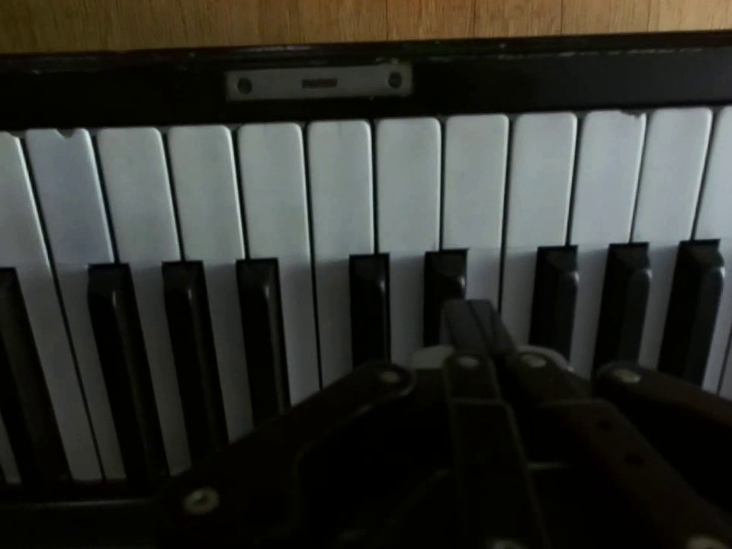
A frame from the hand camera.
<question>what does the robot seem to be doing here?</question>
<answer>it seems to be reaching over a keyboard, maybe to press a key.</answer>
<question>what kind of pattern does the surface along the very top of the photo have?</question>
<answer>wood grain</answer>
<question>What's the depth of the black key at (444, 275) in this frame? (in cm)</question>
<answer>20.3</answer>
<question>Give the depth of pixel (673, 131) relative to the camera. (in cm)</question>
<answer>19.5</answer>
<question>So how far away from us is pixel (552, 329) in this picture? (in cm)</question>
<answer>21.0</answer>
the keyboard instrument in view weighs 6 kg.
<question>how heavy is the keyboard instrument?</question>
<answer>the keyboard instrument weighs 6 kg.</answer>
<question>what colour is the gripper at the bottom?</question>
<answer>black</answer>
